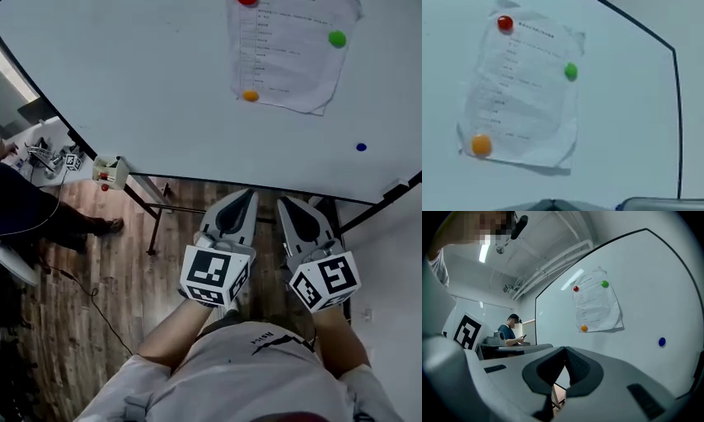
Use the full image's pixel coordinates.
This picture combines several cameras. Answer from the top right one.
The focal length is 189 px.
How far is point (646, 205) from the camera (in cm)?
10.0
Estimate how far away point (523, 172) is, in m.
0.304
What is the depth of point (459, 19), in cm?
29.8
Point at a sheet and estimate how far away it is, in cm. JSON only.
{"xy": [519, 93], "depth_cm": 32.2}
